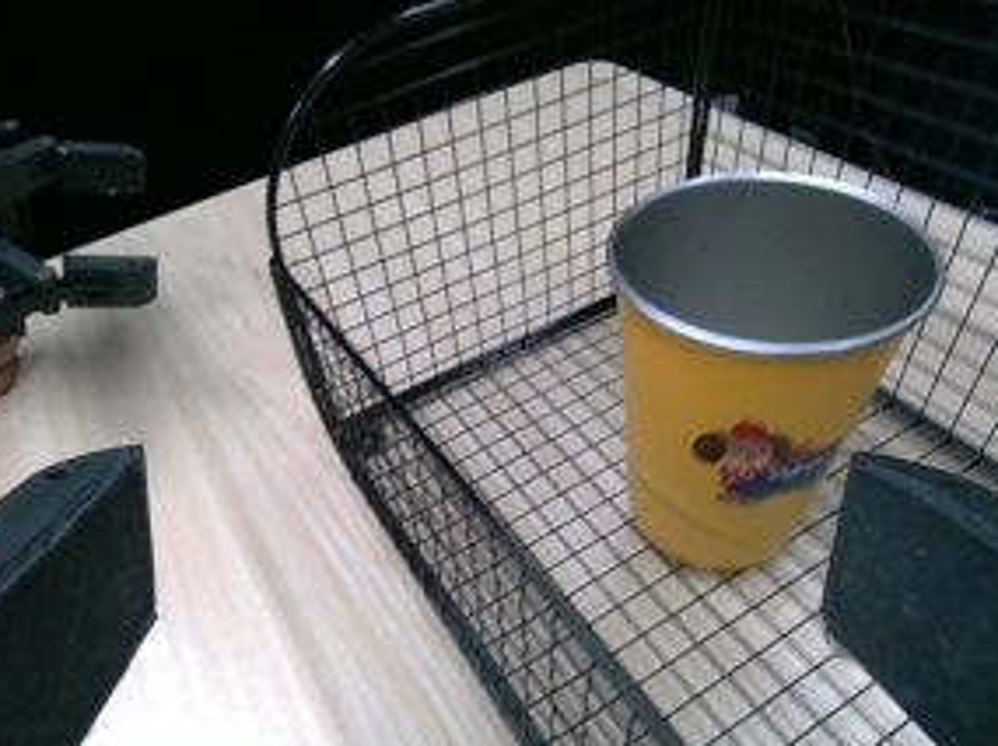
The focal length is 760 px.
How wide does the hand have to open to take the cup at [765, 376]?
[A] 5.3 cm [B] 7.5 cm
B

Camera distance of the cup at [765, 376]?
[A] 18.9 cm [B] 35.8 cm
A

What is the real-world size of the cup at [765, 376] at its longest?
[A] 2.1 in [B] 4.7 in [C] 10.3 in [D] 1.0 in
B

